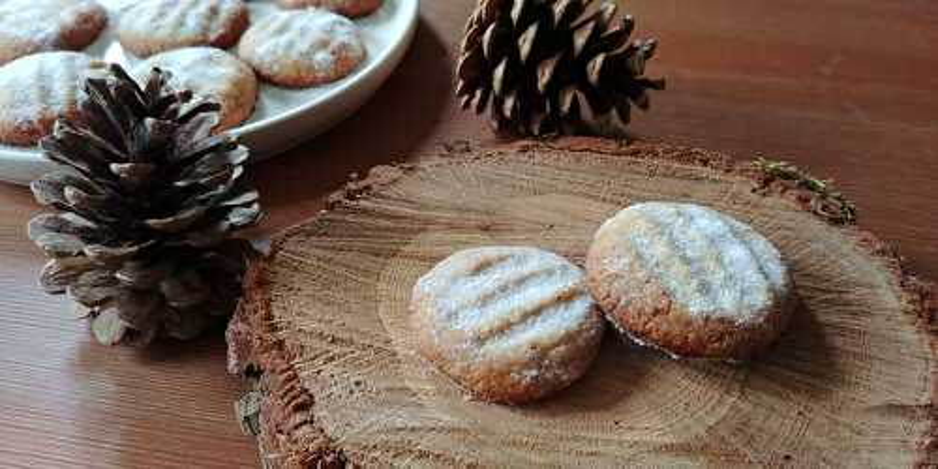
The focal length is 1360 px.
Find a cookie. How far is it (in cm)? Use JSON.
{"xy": [689, 280], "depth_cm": 34.4}
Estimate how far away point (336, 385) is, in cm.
33.3
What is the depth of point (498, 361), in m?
0.331
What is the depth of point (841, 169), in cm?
44.3
